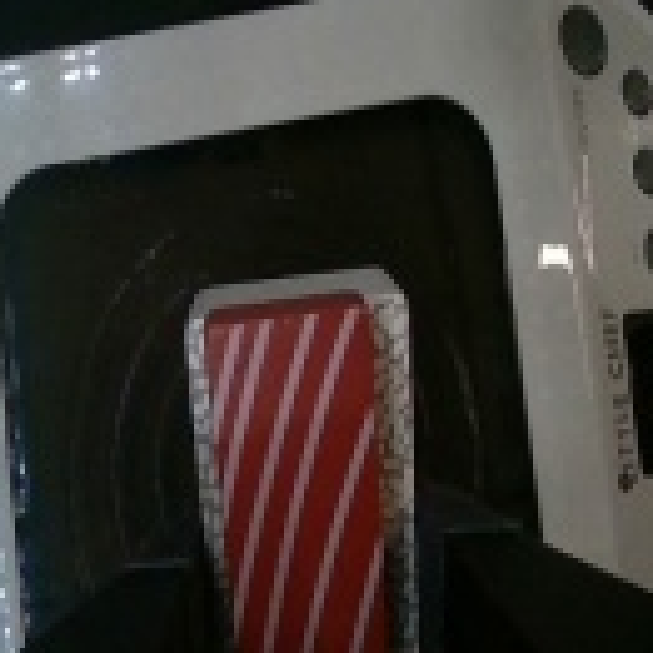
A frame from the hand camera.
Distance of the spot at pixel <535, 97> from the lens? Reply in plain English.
About 17.3 centimetres.
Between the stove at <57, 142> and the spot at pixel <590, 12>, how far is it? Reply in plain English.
My estimate is 11.8 centimetres.
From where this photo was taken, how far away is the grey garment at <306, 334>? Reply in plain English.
I can't see the grey garment here.
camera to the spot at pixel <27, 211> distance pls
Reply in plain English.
Its depth is about 16.7 centimetres.
